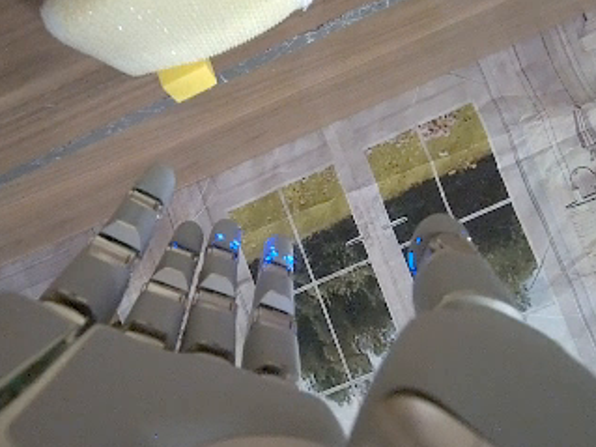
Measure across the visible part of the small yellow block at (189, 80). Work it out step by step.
Actual span ≈ 2.8 cm
Opposite edges: (163, 88), (213, 73)
Span in pixels = √((213 − 163)² + (88 − 73)²) = 52 px
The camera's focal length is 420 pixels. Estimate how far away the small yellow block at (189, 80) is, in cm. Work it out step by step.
Depth = focal length × actual span ÷ span in pixels = 420 × 2.8 ÷ 52 = 22.6 cm
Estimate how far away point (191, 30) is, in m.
0.181
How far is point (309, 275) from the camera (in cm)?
54.8
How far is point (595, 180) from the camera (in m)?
0.512
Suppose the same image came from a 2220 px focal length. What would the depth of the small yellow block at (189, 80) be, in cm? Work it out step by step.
Depth = focal length × actual span ÷ span in pixels = 2220 × 2.8 ÷ 52 = 119.5 cm
